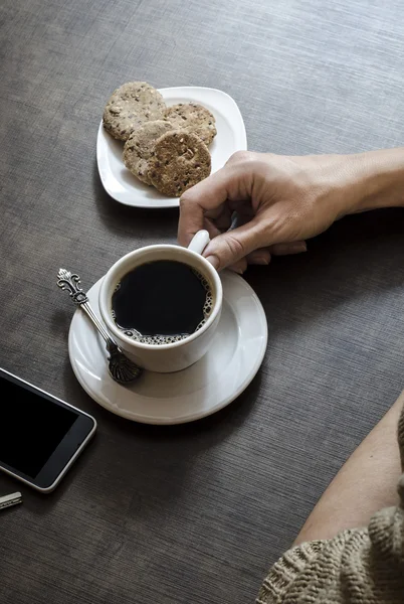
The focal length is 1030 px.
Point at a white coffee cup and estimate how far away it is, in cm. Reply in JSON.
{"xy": [177, 348], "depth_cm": 70.2}
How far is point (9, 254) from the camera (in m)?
0.834
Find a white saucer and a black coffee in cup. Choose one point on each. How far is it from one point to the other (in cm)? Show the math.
White saucer: pixel (187, 383), depth ~ 74.6 cm
Black coffee in cup: pixel (162, 302), depth ~ 74.1 cm
Difference across the image ~ 6.1 cm
Depth difference = 74.6 - 74.1 = 0.5 cm
Total distance = sqrt(difference across the image**2 + depth difference**2) = sqrt(6.1**2 + 0.5**2) = 6.1 cm
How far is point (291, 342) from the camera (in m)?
0.777
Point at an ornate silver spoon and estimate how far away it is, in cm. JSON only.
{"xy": [113, 348], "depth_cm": 75.5}
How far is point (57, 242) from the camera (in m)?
0.836
